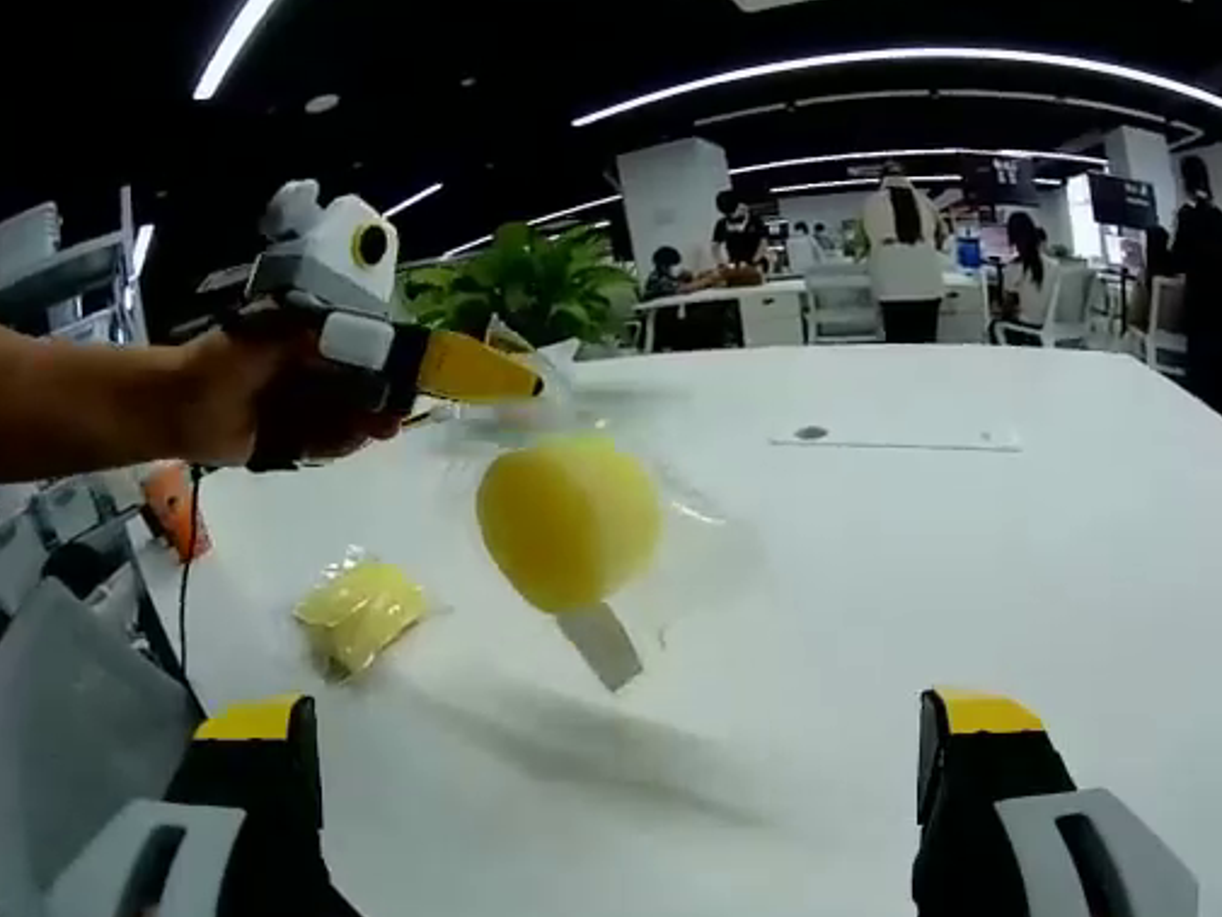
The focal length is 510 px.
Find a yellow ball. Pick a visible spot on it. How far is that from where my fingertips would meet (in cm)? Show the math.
Where the fingertips would meet: pixel (661, 684), depth ≈ 12.8 cm
Yellow ball: pixel (565, 521), depth ≈ 19.2 cm
Forward = object depth - fingertip depth = 19.2 - 12.8 = 6.4 cm
Right of the fingertips ≈ -3.2 cm
Down from the fingertips ≈ -3.8 cm
Straight-line distance = sqrt(forward^2 + right^2 + down^2) = sqrt(6.4^2 + (-3.2)^2 + (-3.8)^2) = 8.1 cm
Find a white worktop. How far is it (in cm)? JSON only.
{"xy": [1005, 608], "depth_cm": 24.4}
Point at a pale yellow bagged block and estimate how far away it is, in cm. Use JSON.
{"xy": [361, 608], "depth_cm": 32.8}
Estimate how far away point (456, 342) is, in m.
0.199
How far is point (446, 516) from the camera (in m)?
0.556
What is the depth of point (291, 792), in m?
0.062
